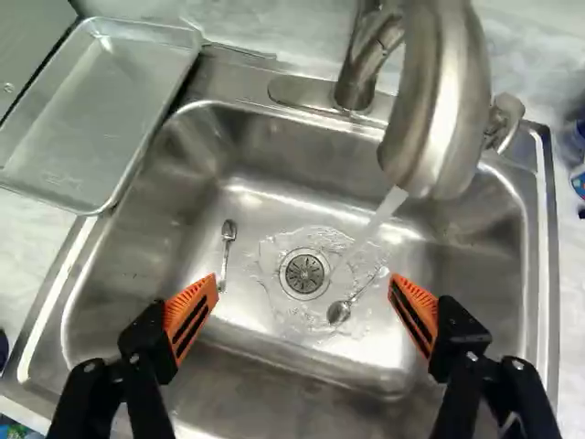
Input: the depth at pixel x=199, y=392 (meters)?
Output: 0.289
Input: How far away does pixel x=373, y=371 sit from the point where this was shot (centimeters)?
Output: 41.9
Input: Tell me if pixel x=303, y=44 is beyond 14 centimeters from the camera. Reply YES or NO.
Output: YES.
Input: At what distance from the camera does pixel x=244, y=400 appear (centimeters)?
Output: 30.2
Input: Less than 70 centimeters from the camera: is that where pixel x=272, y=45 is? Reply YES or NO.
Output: YES.
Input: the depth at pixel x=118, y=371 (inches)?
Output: 4.0
